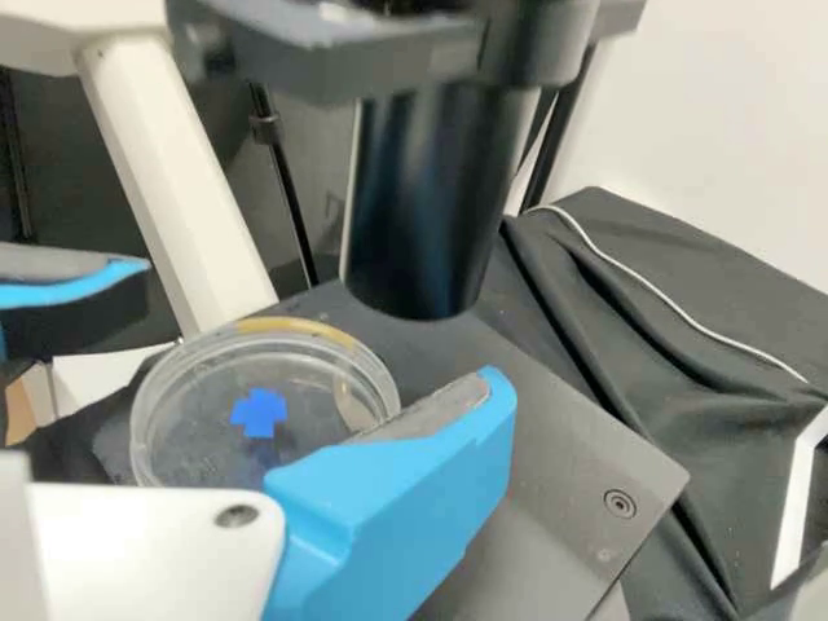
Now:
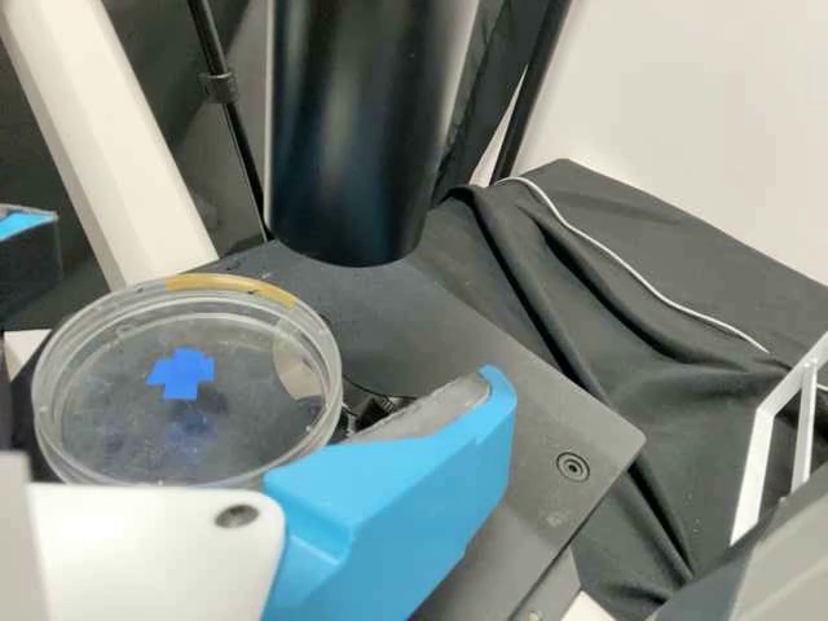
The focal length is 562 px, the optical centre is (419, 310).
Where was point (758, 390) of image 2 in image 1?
[798, 420]
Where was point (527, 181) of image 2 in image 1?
[557, 210]
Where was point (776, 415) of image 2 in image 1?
[817, 446]
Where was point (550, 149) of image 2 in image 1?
[580, 177]
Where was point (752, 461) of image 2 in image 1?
[793, 493]
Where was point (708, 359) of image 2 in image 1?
[745, 388]
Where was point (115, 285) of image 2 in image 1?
[185, 324]
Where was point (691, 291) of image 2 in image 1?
[726, 320]
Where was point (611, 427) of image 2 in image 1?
[654, 463]
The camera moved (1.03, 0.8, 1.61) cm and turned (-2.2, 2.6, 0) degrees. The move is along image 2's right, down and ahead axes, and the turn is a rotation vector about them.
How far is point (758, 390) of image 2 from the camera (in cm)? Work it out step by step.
Match in image 1: (798, 420)
Lens distortion: small
Without the rotation = (798, 420) rotated by (2.2, -2.6, 0) degrees = (760, 395)
Parallax in y = 395 - 390 = 5 px, too small to triangulate
Depth ≈ 55.3 cm
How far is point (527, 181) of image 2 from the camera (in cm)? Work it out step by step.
Match in image 1: (557, 210)
Lens distortion: small
Without the rotation = (557, 210) rotated by (2.2, -2.6, 0) degrees = (531, 189)
Parallax in y = 189 - 181 = 8 px, too small to triangulate
Depth ≈ 81.6 cm
